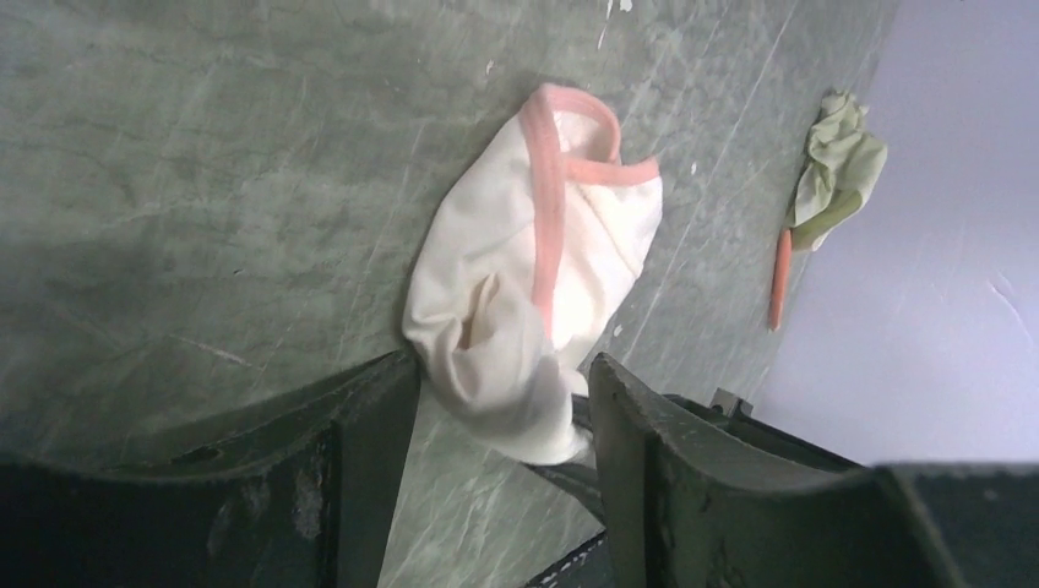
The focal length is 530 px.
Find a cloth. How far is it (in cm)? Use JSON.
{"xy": [528, 268], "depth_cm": 15.9}
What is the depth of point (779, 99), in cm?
36.0
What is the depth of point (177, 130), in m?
0.090
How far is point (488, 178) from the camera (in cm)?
14.5
